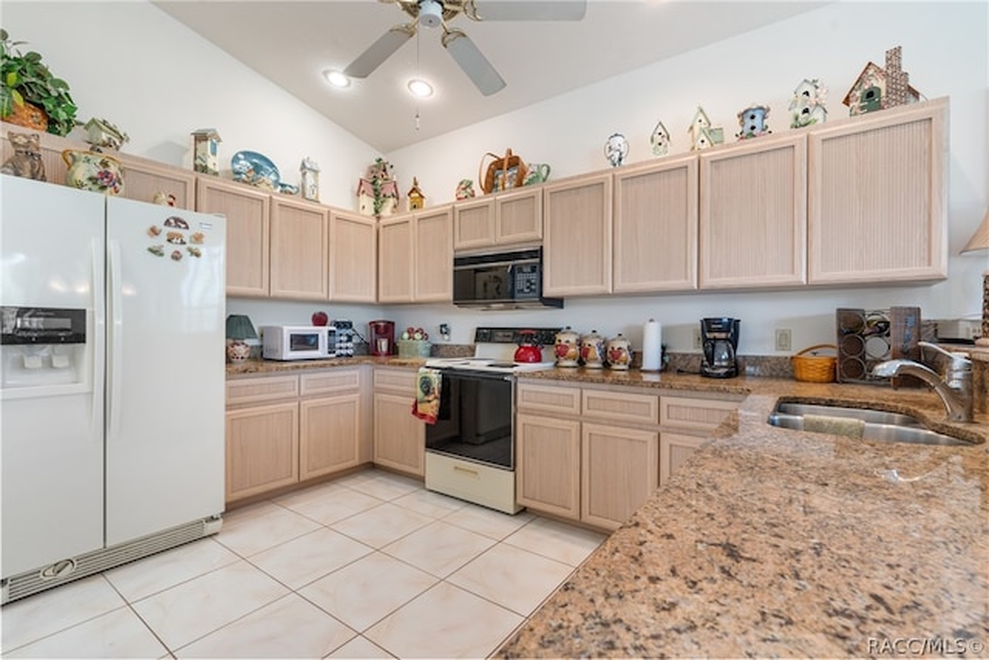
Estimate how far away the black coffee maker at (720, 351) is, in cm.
239.6
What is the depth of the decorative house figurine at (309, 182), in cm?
352.0
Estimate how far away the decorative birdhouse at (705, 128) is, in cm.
244.7
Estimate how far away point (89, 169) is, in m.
2.158
